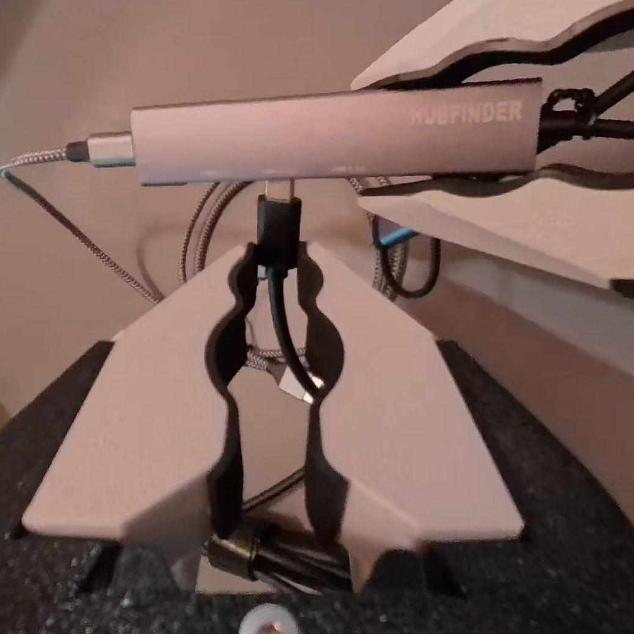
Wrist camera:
Under 0.09 m from the camera, the surface at column 552, row 131? no
Under 0.18 m from the camera, the surface at column 197, row 259? no
Under 0.22 m from the camera, the surface at column 383, row 84? yes
Under 0.2 m from the camera, the surface at column 412, row 393? yes
Under 0.2 m from the camera, the surface at column 438, row 16? yes
